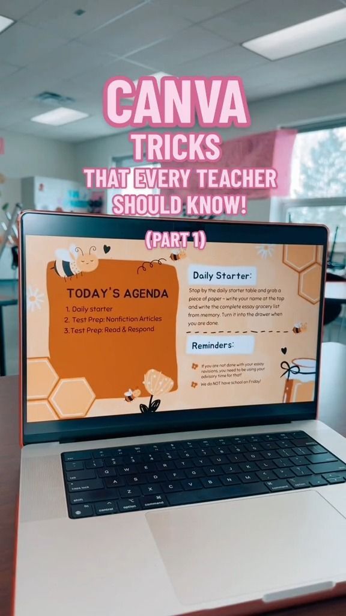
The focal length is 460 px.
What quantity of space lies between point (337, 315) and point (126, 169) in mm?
1732

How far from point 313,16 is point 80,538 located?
144 inches

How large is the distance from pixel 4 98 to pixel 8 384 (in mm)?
5685

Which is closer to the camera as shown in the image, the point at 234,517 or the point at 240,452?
the point at 234,517

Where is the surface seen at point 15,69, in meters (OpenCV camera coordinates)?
(-1.52, -2.30, 4.47)

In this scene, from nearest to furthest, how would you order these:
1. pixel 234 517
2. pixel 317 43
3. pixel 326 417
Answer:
1. pixel 234 517
2. pixel 326 417
3. pixel 317 43

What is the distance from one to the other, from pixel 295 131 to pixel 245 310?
5.00 metres

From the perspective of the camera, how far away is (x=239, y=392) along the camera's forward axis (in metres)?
0.56

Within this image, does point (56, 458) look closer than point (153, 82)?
Yes

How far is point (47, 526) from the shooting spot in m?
0.36

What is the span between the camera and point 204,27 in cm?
334

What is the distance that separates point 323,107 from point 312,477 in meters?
4.93

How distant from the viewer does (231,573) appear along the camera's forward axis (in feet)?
1.04

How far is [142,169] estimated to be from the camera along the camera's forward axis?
1435mm

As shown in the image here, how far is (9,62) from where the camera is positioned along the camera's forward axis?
4.29 m

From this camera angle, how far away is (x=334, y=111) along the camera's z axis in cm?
457

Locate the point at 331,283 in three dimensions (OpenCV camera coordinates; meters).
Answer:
(0.78, -0.12, 2.28)

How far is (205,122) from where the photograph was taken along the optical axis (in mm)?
1329

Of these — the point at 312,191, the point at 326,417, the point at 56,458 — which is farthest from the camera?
the point at 312,191

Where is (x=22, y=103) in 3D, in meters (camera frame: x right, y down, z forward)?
(-1.86, -2.52, 5.72)

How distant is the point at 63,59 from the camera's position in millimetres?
4145

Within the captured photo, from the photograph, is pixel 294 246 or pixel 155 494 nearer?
pixel 155 494

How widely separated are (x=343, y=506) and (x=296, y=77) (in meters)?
4.76
